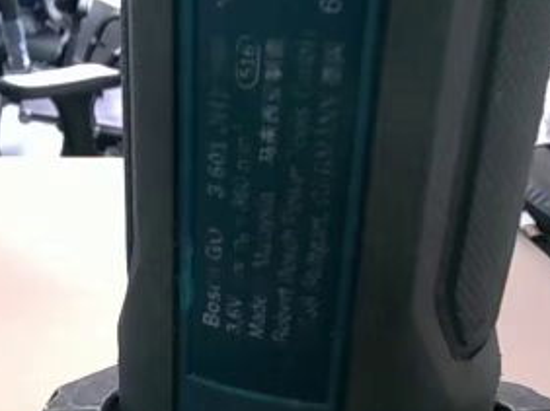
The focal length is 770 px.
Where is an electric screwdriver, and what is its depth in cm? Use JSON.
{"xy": [342, 6], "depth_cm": 5.5}
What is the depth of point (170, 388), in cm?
6.8
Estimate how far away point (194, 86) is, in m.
0.06
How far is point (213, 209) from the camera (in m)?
0.06
